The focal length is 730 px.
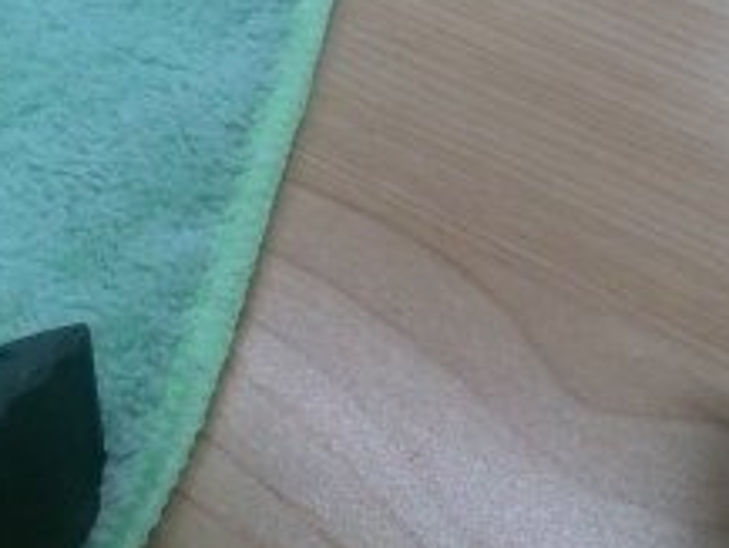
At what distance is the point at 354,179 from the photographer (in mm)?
122

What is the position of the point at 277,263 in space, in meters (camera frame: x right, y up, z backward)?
(-0.014, 0.001, -0.114)

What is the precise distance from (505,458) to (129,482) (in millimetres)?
51

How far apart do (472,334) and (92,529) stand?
0.059m

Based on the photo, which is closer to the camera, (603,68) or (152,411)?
(152,411)

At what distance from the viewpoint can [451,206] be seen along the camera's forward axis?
11.9 centimetres

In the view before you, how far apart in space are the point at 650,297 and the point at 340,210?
0.164 ft

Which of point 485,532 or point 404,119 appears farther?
point 404,119

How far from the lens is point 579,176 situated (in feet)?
0.399

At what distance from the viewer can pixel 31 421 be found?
7.1cm

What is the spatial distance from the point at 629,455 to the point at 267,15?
0.330 feet

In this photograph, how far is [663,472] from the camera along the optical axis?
0.097 metres

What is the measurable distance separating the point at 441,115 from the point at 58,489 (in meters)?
0.086

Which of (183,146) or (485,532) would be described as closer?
(485,532)

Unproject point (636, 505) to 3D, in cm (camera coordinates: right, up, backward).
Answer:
(3.6, -3.1, -9.5)

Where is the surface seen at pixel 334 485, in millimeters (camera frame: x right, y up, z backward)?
(-4, -29, -97)

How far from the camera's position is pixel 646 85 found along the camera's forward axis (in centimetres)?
13.1

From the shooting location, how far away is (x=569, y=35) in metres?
0.138

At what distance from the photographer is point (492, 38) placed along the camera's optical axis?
13.8 centimetres

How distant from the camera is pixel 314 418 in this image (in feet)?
0.334

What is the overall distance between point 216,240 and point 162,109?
0.094 feet
